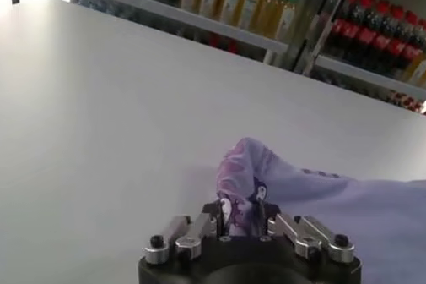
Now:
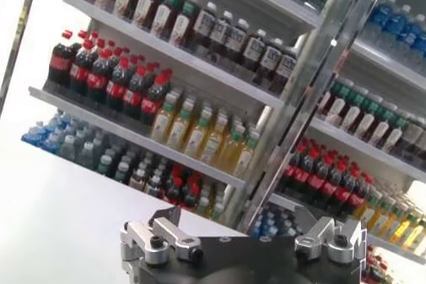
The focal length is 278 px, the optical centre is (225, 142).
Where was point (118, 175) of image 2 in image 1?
hidden
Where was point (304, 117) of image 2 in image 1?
out of view
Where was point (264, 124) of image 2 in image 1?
out of view
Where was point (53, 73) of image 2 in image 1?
out of view
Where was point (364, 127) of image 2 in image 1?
out of view
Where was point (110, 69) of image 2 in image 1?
out of view
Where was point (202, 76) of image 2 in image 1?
out of view
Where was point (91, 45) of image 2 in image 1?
out of view
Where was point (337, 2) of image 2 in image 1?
out of view
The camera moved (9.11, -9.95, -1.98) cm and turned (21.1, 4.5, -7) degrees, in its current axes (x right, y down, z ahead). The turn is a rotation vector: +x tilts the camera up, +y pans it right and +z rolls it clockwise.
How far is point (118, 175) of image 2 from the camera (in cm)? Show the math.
In image 1: hidden, so can't triangulate
Estimated depth ≈ 110.5 cm
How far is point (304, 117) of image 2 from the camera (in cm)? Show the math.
In image 1: out of view, so can't triangulate
Estimated depth ≈ 97.6 cm
